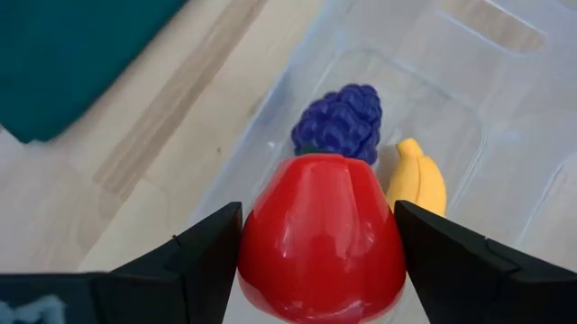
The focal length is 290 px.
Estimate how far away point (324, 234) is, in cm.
8.0
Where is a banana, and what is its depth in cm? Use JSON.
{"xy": [416, 184], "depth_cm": 16.1}
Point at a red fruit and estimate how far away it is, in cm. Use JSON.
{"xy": [320, 236], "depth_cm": 8.0}
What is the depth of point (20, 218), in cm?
18.7
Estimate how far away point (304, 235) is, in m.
0.080
